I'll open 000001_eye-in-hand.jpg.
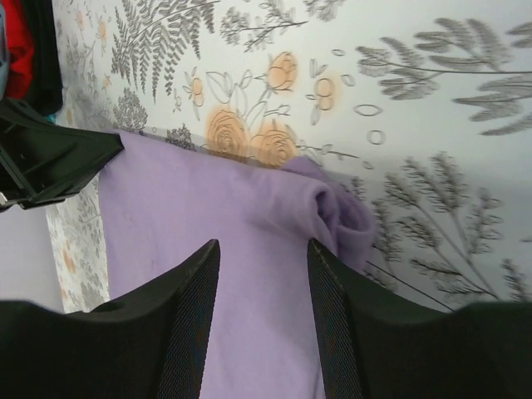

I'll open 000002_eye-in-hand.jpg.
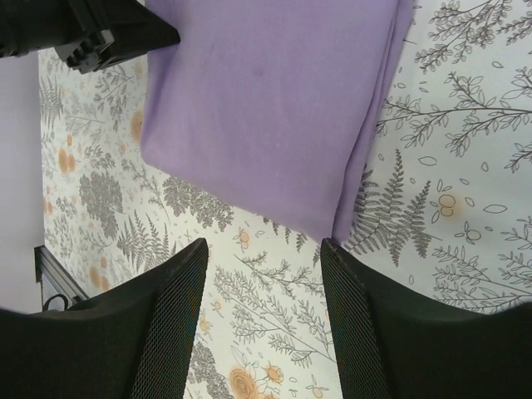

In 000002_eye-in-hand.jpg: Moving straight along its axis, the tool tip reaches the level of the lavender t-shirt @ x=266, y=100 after 15.6 cm.
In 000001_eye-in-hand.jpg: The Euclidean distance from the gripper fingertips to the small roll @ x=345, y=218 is 3.9 cm.
